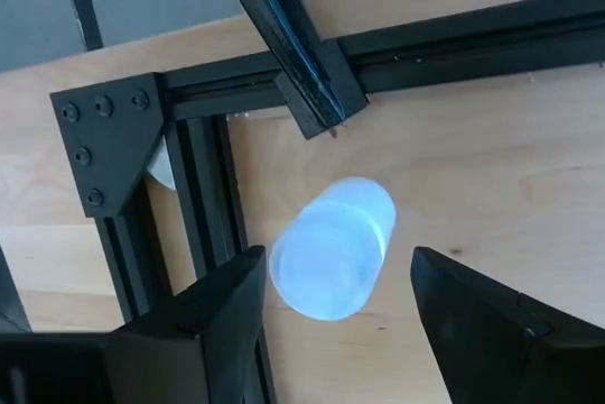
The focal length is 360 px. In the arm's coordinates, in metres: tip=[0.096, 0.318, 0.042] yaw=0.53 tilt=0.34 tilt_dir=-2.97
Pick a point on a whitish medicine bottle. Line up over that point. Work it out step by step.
Whitish medicine bottle: at (329, 258)
Spot straight below the gripper: (339, 268)
Gap right in the image ≈ -0.002 m
Gap up in the image ≈ 0.003 m
Image right, in the arm's axes = (cos(yaw), sin(yaw)) = (cos(0.53), sin(0.53)) = (0.863, 0.506)
Image up, in the arm's axes = (-sin(yaw), cos(yaw)) = (-0.506, 0.863)
Move = gap right × image right + gap up × image up = -0.002 × (0.863, 0.506) + 0.003 × (-0.506, 0.863) = (-0.003, 0.002) m
New position = tip + move = (0.096, 0.318) + (-0.003, 0.002) = (0.093, 0.320) m
Distance to move = √((-0.003)² + 0.002²) = 0.004 m
Lined up to begin with (within 0.02 m)? 0.004 < 0.02, so yes
